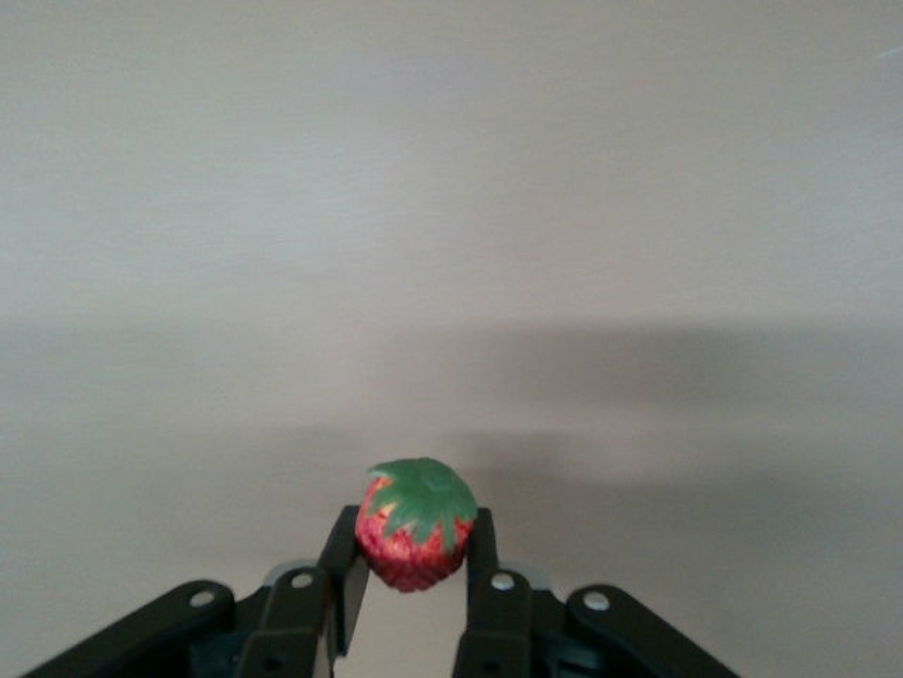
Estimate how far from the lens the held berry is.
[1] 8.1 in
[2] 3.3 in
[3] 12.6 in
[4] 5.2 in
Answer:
4
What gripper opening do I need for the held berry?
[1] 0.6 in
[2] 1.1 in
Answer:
2
